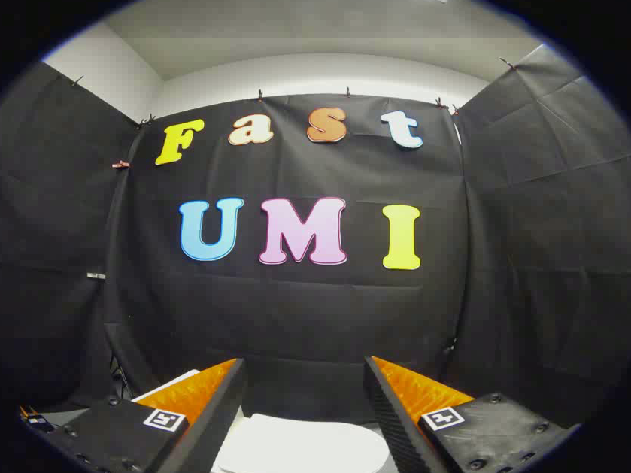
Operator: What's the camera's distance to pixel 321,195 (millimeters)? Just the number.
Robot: 1031
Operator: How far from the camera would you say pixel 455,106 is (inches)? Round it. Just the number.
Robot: 43
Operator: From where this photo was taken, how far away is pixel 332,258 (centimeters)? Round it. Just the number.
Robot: 95
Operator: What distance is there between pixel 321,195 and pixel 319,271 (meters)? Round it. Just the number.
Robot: 0.37
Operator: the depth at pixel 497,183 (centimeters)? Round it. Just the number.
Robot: 80
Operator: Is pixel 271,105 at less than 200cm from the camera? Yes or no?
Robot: yes
